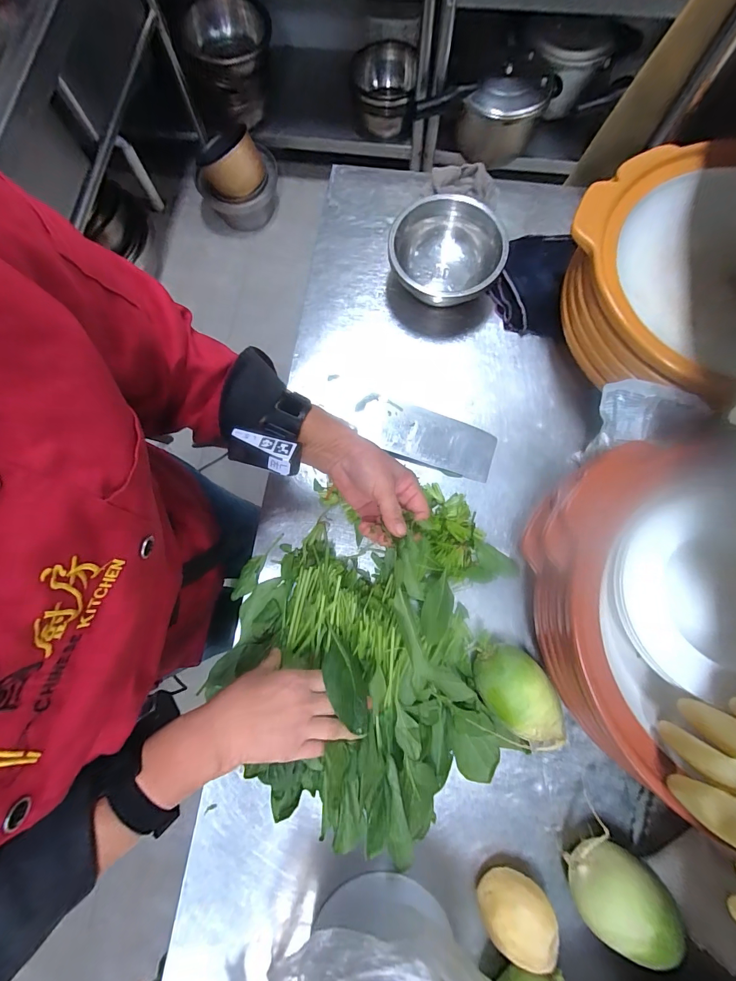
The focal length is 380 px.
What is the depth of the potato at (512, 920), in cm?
42.3
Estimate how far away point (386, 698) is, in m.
0.408
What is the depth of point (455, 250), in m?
0.554
